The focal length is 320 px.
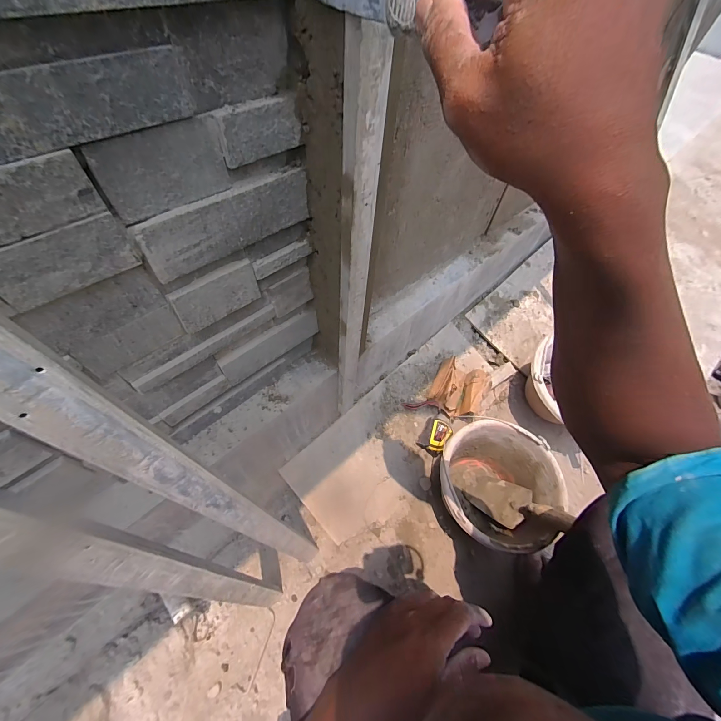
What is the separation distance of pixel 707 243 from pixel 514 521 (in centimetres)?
127.0

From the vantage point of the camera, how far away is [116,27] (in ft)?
0.649

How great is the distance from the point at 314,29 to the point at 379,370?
0.605 metres

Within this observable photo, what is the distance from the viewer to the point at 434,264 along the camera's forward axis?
74.4cm

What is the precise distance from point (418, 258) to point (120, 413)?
0.593 metres

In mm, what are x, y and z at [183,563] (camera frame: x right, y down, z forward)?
(-182, 208, 332)

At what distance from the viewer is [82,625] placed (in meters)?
0.526

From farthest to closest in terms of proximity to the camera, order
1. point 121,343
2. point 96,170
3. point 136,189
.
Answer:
point 121,343, point 136,189, point 96,170

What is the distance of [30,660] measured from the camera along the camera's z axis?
0.495 metres

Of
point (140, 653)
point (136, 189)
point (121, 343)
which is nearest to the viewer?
point (136, 189)

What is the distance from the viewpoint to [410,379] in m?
0.814

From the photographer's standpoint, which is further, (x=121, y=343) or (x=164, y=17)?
(x=121, y=343)

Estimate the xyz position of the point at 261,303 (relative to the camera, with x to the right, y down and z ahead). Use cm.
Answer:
(-13.7, -7.9, 44.7)

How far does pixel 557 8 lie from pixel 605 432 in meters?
0.251

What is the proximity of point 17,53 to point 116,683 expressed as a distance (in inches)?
32.79

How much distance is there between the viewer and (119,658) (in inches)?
21.86

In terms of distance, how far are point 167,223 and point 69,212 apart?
0.066m

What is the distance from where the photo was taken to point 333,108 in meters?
0.275

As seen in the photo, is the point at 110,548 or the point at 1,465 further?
the point at 1,465

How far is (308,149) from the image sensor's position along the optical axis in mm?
331

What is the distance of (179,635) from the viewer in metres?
0.593

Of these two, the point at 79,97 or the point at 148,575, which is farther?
the point at 148,575

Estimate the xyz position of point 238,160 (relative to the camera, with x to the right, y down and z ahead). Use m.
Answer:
(-0.111, -0.183, 0.295)
